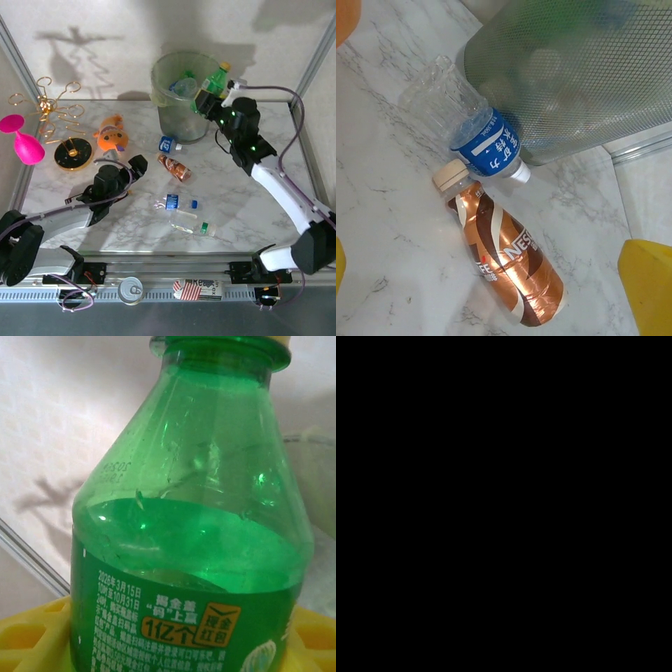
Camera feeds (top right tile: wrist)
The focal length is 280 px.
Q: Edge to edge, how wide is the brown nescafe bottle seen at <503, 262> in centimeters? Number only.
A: 5.4
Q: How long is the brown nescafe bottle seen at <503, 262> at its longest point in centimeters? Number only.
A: 16.2
